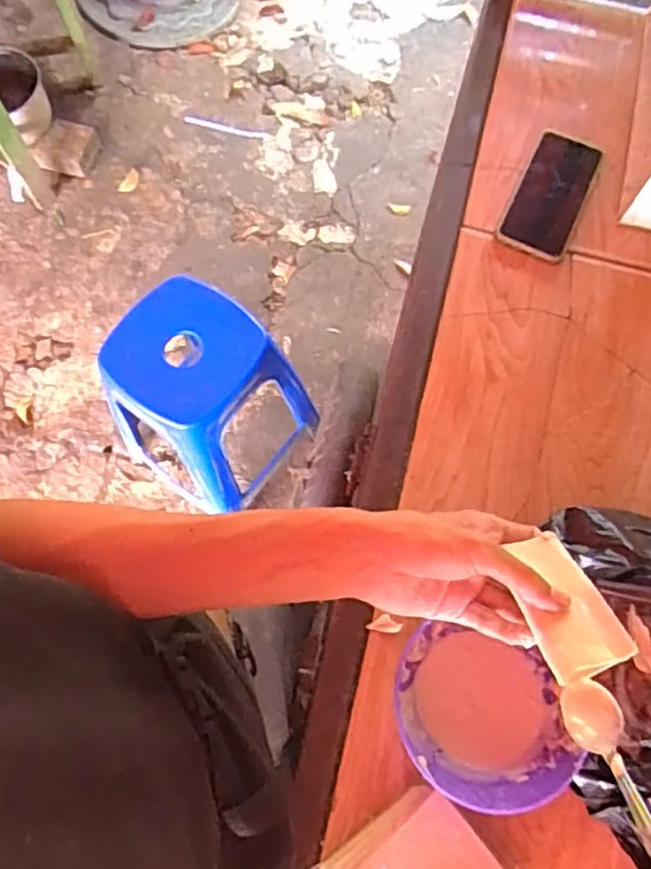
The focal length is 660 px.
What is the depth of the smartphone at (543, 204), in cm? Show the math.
Edge pixels: (573, 139), (526, 251)
Actual size across the view ≈ 13.8 cm
Size in the image = √((573 − 526)² + (251 − 139)²) = 121 px
Distance = focal length × actual size ÷ size in the image = 660 × 13.8 ÷ 121 = 75.3 cm
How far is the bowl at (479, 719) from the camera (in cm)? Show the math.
Edge pixels: (477, 633), (479, 813)
Actual size across the view ≈ 14.7 cm
Size in the image = √((479 − 477)² + (813 − 633)²) = 180 px
Distance = focal length × actual size ÷ size in the image = 660 × 14.7 ÷ 180 = 53.9 cm
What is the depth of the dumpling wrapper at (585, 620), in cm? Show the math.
Edge pixels: (525, 540), (600, 673)
Actual size across the view ≈ 9.7 cm
Size in the image = √((600 − 525)² + (673 − 540)²) = 153 px
Distance = focal length × actual size ÷ size in the image = 660 × 9.7 ÷ 153 = 41.8 cm
